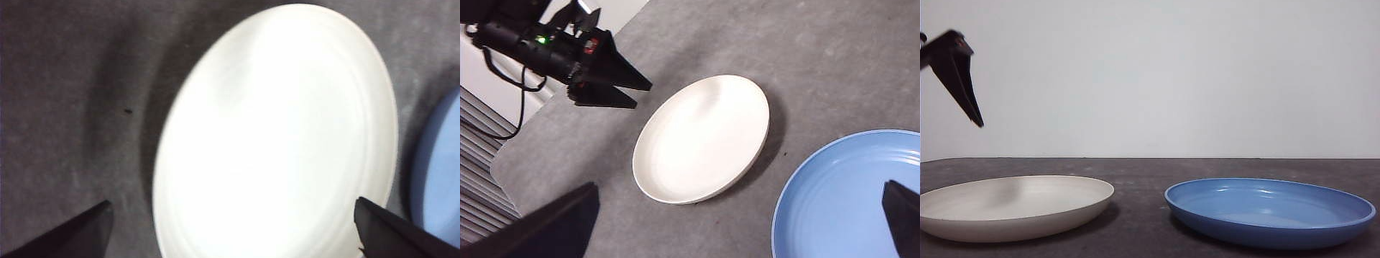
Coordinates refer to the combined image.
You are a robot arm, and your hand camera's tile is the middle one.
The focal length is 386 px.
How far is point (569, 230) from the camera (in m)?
0.104
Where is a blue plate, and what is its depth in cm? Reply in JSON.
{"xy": [845, 222], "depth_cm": 36.6}
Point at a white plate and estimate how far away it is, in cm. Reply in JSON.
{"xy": [701, 138], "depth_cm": 52.3}
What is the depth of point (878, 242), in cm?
34.5
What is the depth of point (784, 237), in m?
0.372
